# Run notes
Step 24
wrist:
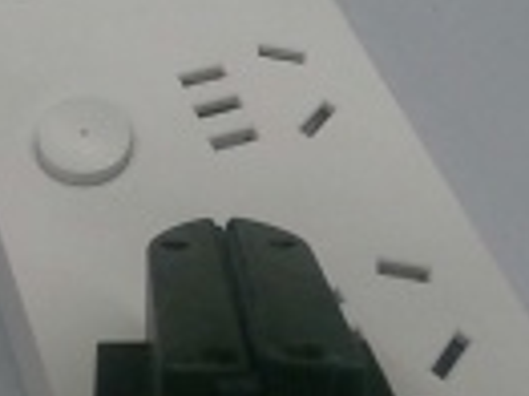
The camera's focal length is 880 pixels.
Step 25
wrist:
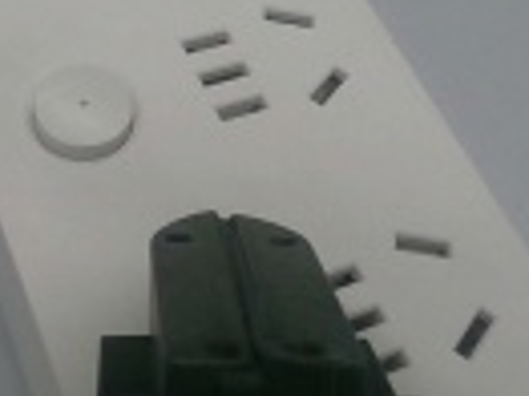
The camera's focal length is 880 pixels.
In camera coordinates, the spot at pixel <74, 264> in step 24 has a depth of 4.7 inches.
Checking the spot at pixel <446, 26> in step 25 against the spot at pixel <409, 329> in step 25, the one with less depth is the spot at pixel <409, 329> in step 25.
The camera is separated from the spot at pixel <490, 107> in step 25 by 7.1 inches.
